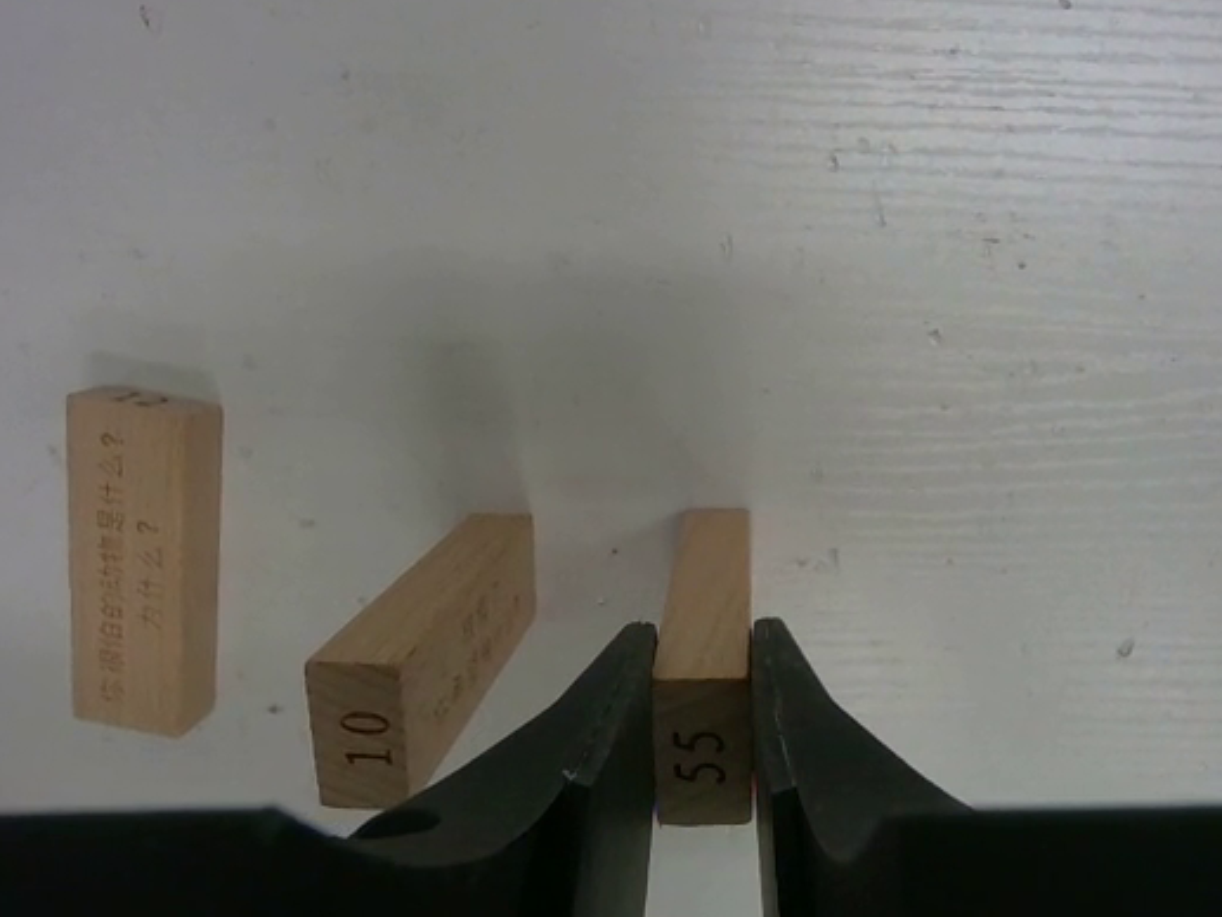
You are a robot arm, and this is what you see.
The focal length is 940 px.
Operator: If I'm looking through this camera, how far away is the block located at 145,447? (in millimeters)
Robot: around 188 mm
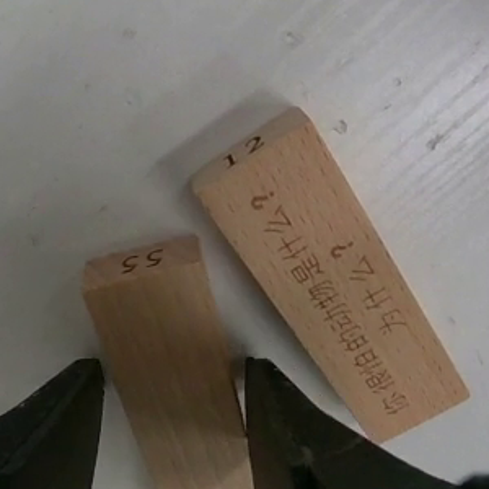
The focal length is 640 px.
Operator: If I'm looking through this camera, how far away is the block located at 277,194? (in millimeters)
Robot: around 118 mm
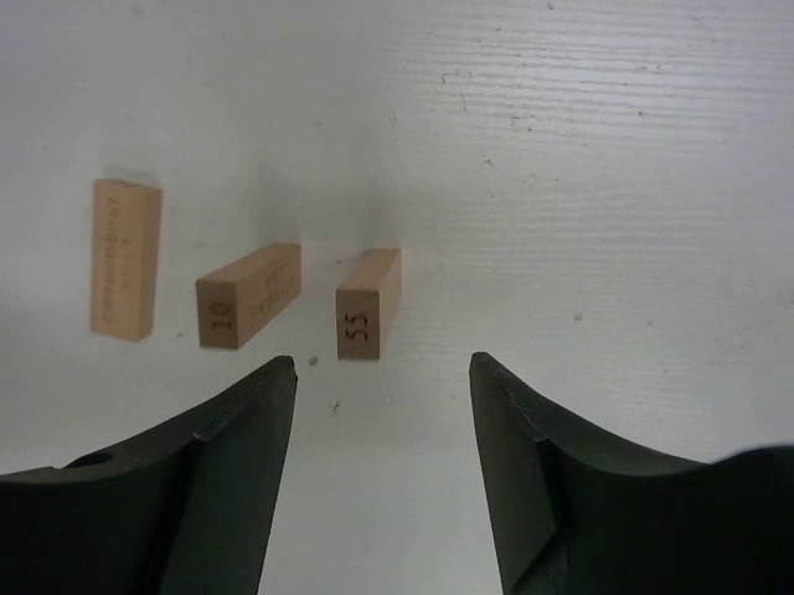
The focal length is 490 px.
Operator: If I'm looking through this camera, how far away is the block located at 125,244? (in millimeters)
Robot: around 223 mm
